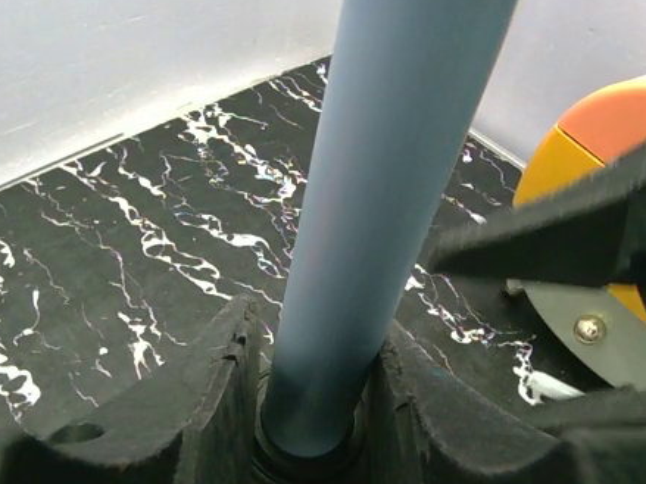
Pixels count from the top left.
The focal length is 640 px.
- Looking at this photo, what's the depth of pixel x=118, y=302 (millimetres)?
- 499 millimetres or so.
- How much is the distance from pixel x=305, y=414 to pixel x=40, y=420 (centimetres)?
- Best guess: 37.5 centimetres.
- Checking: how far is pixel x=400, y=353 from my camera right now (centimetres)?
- Looks like 10.4 centimetres.
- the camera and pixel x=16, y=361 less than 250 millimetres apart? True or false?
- False.
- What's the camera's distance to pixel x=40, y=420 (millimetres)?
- I'd estimate 426 millimetres.
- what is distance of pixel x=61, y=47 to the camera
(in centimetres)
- Looks like 54.7 centimetres.
